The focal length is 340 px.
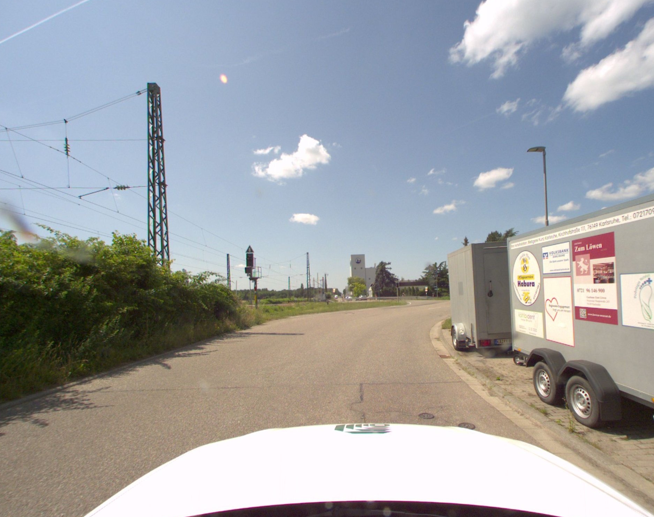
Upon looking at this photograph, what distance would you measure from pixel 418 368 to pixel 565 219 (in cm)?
378

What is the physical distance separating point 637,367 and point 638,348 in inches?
7.2

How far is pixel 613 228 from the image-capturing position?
3237 millimetres

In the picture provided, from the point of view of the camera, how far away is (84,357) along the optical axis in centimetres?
705

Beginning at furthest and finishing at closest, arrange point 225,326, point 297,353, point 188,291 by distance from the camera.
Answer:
point 225,326, point 188,291, point 297,353

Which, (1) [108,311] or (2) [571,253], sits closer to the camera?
(2) [571,253]

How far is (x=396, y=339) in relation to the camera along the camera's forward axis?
10704 millimetres

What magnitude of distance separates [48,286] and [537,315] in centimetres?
905

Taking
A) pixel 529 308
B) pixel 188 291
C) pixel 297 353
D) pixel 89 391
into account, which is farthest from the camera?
pixel 188 291

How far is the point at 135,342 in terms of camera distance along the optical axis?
888 centimetres

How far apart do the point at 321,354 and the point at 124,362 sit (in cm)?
438

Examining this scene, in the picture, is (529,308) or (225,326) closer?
(529,308)

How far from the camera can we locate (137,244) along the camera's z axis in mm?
11088

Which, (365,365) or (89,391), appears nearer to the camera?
(89,391)

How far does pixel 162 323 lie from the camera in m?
10.5

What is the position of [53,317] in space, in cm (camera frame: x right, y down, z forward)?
(-554, 123, 735)

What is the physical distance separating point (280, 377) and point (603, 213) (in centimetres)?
538

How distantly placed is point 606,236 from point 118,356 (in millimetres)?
8992

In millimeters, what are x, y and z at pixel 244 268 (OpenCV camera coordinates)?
(-7543, 1017, 32469)

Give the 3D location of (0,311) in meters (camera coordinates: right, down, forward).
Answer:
(-5.67, 0.96, 6.40)

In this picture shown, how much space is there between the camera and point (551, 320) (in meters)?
4.29

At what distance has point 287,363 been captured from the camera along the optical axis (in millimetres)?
7440

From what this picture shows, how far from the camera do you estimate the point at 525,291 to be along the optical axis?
4958mm
